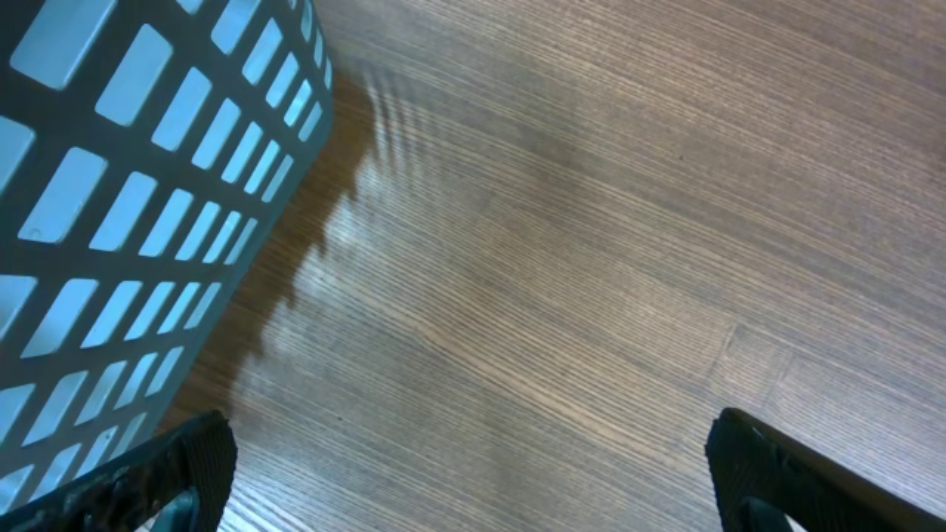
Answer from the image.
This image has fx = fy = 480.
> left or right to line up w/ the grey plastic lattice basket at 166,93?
To reach the grey plastic lattice basket at 166,93, the hand has to go left.
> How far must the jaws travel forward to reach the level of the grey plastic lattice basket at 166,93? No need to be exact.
Along the tool axis, the grey plastic lattice basket at 166,93 sits beyond the tool tip by 8 centimeters.
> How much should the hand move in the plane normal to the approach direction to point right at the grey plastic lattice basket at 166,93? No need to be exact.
To center the grey plastic lattice basket at 166,93 on the tool axis, the gripper moves 9 centimeters left and 6 centimeters up.
